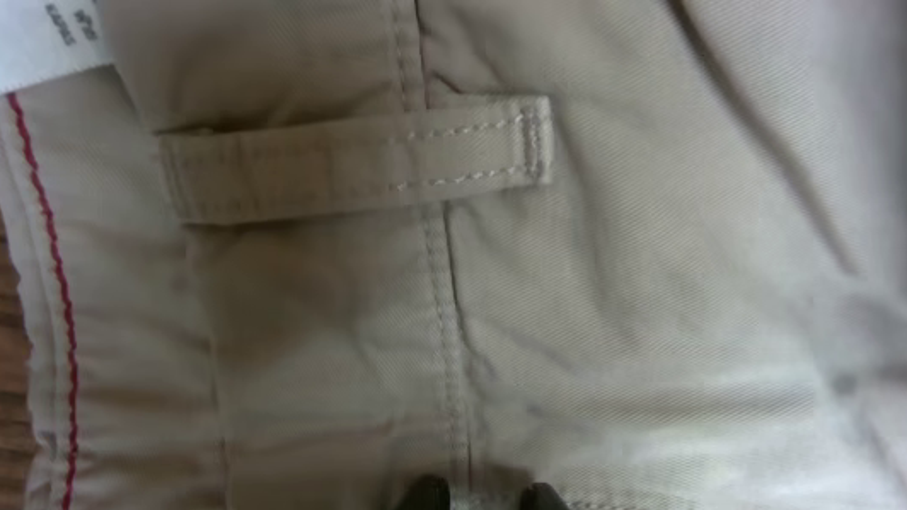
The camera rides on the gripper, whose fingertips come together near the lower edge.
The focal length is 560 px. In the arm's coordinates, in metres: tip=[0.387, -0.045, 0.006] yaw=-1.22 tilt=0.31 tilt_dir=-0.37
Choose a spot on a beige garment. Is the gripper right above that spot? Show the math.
Beige garment: at (594, 246)
Where the gripper would land: (480, 498)
Gap right in the image ≈ 0.018 m
Gap up in the image ≈ 0.044 m
Image right, in the arm's axes = (cos(yaw), sin(yaw)) = (cos(-1.22), sin(-1.22)) = (0.344, -0.939)
Image up, in the arm's axes = (-sin(yaw), cos(yaw)) = (0.939, 0.344)
Move = gap right × image right + gap up × image up = 0.018 × (0.344, -0.939) + 0.044 × (0.939, 0.344) = (0.048, -0.002) m
New position = tip + move = (0.387, -0.045) + (0.048, -0.002) = (0.435, -0.047) m
Length of the move = √(0.048² + (-0.002)²) = 0.048 m
Lined up (within 0.02 m)? 0.048 ≥ 0.02, so no
